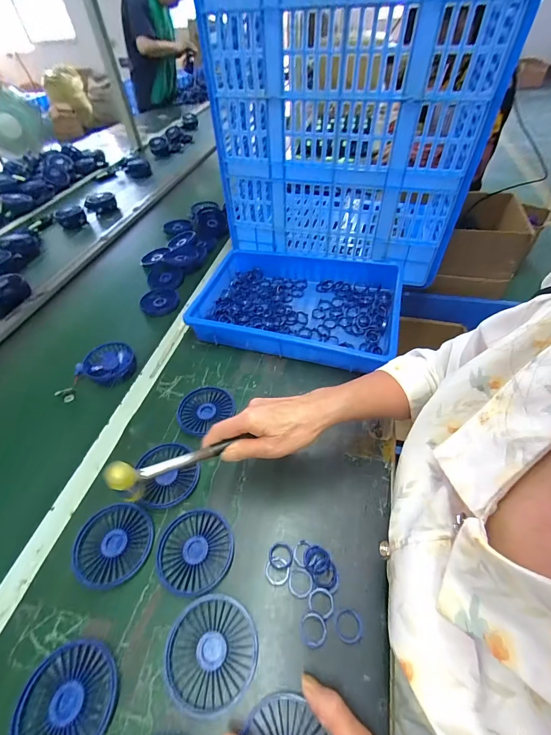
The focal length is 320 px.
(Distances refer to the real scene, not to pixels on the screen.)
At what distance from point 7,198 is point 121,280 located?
60.1 cm

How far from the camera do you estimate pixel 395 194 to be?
0.568m

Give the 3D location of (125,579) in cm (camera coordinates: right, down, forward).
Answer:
(-16.7, 23.6, 35.9)

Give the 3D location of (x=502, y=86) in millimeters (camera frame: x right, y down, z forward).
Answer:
(320, -396, 454)

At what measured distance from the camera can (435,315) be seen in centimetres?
93.7

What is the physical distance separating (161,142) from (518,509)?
171.4cm

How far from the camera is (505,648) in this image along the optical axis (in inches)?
7.14

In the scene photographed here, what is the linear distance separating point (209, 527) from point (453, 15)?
71.5 cm

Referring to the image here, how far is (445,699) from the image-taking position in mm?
210

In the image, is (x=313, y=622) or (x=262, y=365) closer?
(x=313, y=622)

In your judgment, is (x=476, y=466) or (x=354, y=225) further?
(x=354, y=225)

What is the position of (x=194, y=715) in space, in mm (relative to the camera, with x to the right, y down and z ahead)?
(-73, 314, 291)

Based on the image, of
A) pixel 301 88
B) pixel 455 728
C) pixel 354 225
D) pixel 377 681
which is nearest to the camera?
pixel 455 728

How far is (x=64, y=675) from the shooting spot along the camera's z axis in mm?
310

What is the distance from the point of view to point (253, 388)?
538mm

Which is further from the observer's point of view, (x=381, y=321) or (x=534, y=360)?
(x=381, y=321)

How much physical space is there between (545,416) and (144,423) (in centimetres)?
47.8

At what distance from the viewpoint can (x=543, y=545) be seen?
0.179 m

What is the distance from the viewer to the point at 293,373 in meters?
0.555

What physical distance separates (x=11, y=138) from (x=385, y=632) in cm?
218.8

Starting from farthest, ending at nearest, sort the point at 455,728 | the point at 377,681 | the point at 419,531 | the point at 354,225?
the point at 354,225, the point at 377,681, the point at 419,531, the point at 455,728

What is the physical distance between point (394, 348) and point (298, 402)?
0.889ft

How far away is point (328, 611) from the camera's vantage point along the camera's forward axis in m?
0.340
